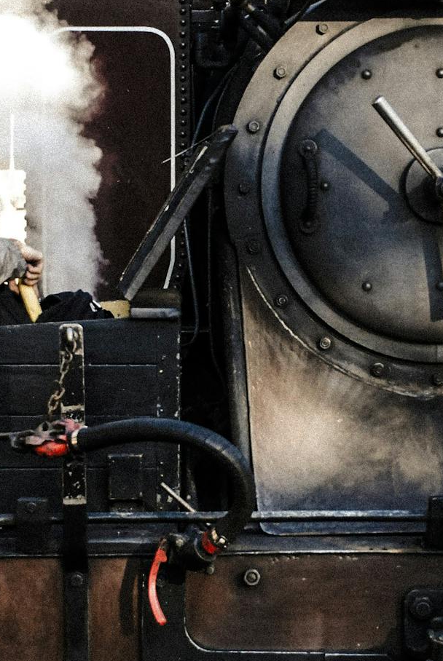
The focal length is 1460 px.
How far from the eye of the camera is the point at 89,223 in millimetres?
4009

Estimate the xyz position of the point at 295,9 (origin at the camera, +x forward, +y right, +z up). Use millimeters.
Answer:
(3336, 170, 737)

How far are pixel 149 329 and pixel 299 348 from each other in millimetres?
347

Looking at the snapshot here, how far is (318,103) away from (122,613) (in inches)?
44.6

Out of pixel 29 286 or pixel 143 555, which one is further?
pixel 29 286

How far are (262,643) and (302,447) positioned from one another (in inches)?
17.6

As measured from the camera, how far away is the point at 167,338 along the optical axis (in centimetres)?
298

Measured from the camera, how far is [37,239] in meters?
3.94

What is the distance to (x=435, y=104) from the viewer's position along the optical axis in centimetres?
307

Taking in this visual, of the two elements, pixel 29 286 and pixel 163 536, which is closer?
pixel 163 536

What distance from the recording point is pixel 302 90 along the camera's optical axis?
3102mm

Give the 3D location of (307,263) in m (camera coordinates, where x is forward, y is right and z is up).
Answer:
(3.10, 0.18, 0.14)

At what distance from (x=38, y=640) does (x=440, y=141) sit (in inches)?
51.6

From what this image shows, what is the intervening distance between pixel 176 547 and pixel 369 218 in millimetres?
818

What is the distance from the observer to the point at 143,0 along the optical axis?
3.86 m

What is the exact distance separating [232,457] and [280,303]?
0.56m

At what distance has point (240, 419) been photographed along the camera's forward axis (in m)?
3.07

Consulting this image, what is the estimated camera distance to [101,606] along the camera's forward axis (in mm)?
2854

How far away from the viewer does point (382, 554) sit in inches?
110

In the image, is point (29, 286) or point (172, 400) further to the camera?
point (29, 286)

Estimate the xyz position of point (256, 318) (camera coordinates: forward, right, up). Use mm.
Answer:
(3123, 76, 26)
